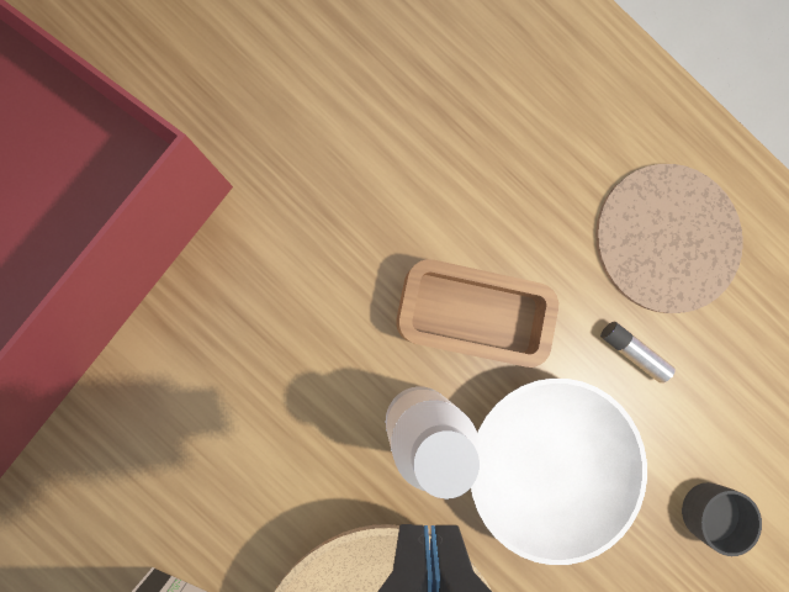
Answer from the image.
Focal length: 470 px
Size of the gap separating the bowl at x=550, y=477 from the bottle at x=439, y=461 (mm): 7
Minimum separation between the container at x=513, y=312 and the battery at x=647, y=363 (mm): 41
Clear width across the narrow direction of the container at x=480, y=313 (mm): 37
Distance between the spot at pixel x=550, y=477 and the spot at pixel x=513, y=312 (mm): 111
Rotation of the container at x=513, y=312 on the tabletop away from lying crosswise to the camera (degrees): 12
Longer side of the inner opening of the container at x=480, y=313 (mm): 81
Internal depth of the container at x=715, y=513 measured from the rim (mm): 15
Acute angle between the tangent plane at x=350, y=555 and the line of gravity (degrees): 56
